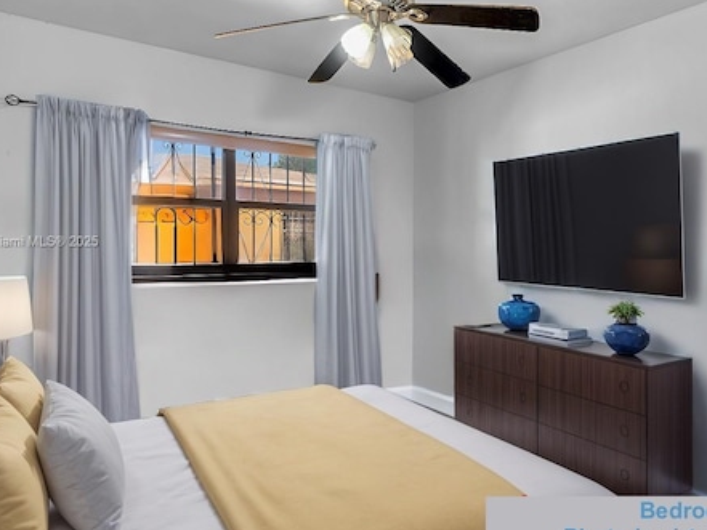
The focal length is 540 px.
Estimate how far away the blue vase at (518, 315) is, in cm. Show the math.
Endpoints: (497, 312), (540, 312)
Physical size ~ 27.5 cm
Size in the image = 540 - 497 = 43 px
Depth = focal length * physical size / size in the image = 540 * 27.5 / 43 = 345.3 cm
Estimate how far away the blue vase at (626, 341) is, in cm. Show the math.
Endpoints: (603, 338), (650, 338)
Physical size ~ 23.8 cm
Size in the image = 650 - 603 = 47 px
Depth = focal length * physical size / size in the image = 540 * 23.8 / 47 = 273.4 cm
